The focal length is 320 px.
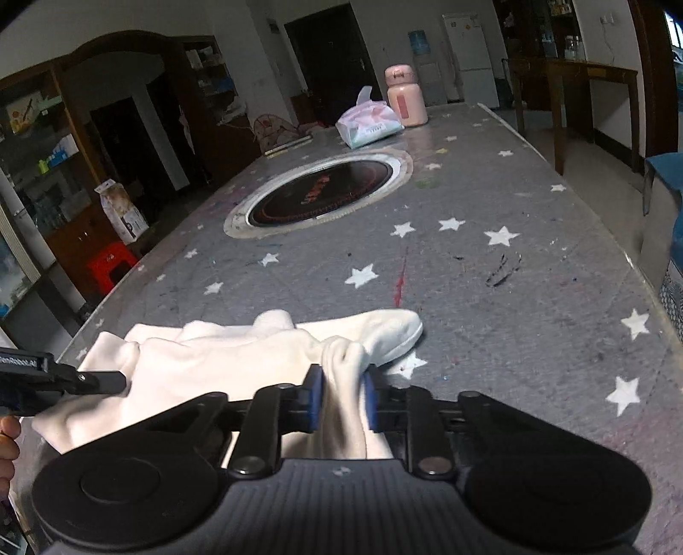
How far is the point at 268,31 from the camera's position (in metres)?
3.121

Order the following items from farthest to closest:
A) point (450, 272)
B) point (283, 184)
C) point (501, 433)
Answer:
point (283, 184), point (450, 272), point (501, 433)

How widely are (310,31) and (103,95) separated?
3.138 m

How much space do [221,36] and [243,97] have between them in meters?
1.004

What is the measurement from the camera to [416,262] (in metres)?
0.249

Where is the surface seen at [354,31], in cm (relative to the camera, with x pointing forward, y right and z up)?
(338.1, 19.5, 379.0)

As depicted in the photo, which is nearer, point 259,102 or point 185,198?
point 259,102

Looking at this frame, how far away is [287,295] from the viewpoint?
0.269m

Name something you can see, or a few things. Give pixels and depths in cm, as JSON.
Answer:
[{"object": "tissue pack", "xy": [369, 124], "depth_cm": 58.0}, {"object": "garment", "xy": [239, 367], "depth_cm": 17.2}, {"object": "round cooktop", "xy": [320, 194], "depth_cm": 45.8}, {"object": "flask", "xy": [405, 96], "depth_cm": 59.4}, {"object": "worktop", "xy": [512, 299], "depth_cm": 18.7}]

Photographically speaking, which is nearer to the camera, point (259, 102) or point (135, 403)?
point (135, 403)

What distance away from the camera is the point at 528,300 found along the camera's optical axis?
7.16 inches

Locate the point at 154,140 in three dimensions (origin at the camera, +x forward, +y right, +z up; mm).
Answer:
(3716, -2782, 2312)

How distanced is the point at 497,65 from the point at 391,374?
4704 mm

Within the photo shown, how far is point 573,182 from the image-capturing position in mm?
1526

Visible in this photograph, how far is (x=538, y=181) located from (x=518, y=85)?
2.414 meters

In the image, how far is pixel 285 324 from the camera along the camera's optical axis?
20.4cm

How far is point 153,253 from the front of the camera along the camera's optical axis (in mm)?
522

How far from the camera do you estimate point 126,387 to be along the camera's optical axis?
0.190 metres
